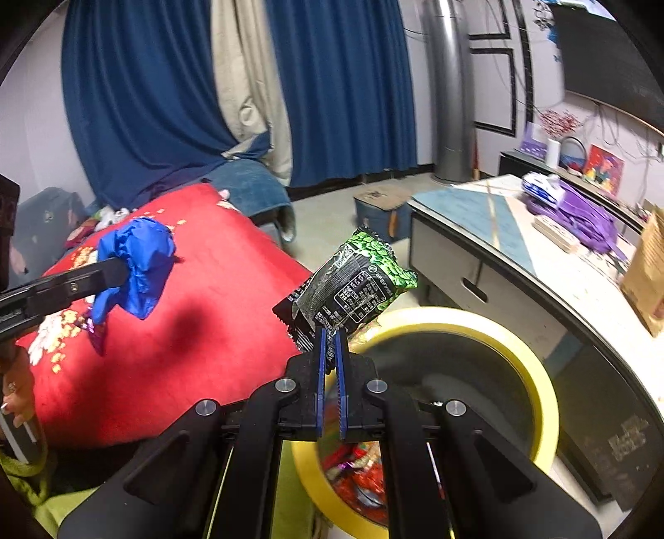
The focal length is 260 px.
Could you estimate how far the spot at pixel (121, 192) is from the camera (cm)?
115.2 centimetres
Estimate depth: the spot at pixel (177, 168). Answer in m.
1.371 metres
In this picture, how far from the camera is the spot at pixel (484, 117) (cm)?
160.4 centimetres
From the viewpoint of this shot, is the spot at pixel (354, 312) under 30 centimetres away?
Yes
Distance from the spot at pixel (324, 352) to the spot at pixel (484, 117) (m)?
2.447 metres
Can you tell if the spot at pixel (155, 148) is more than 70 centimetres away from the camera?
Yes
